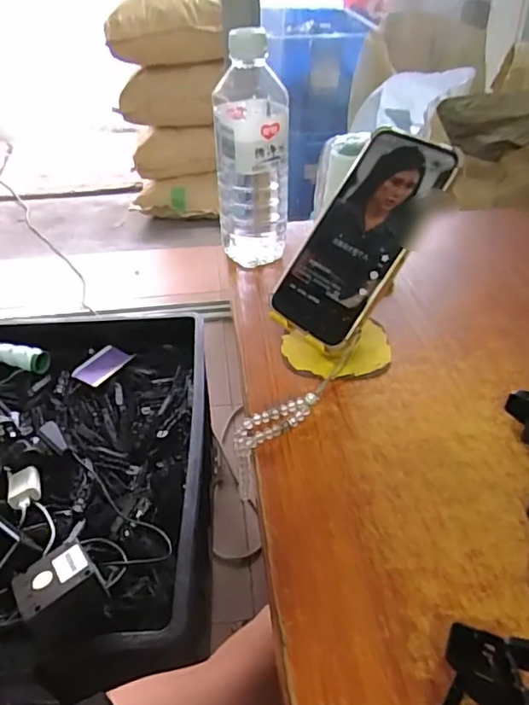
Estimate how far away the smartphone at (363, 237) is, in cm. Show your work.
Edges: (424, 140), (302, 332)
Physical size across the line of sight ≈ 17.3 cm
Size in pixels = √((424 − 302)² + (332 − 140)²) = 227 px
Focal length ≈ 550 px
Depth = focal length × physical size / size in pixels = 550 × 17.3 / 227 = 41.9 cm
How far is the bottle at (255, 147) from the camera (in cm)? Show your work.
Edges: (250, 27), (250, 268)
Physical size across the line of sight ≈ 23.3 cm
Size in pixels = 268 − 27 = 241 px
Depth = focal length × physical size / size in pixels = 550 × 23.3 / 241 = 53.2 cm
